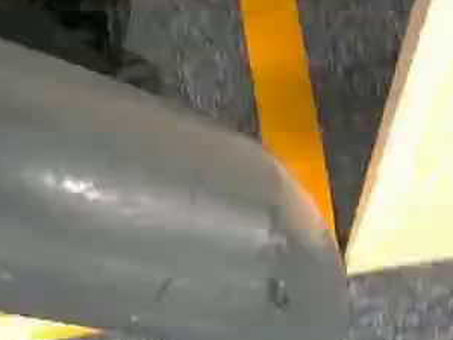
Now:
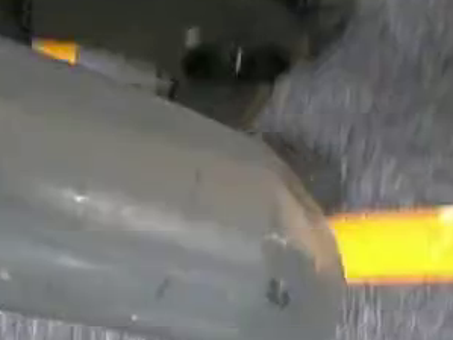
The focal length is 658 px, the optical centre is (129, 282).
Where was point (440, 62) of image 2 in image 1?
[235, 123]
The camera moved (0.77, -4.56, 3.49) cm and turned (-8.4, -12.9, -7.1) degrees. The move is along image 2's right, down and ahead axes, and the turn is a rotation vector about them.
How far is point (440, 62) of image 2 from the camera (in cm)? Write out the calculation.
Match in image 1: (235, 123)
Lens distortion: small
With the camera's turn undone = (235, 123) rotated by (8.4, 12.9, 7.1) degrees = (433, 27)
Shift in y = 27 - 62 = -35 px
Pixels from centre = 27 - 282 = -255 px
Depth = (focal length * move down - pixels from centre * move ahead) / shift = (658 * (-4.56) - (-255) * 3.49) / (-35) = (-3000.48 - (-889.95)) / (-35) = -2110.53 / (-35) = 60.3 cm
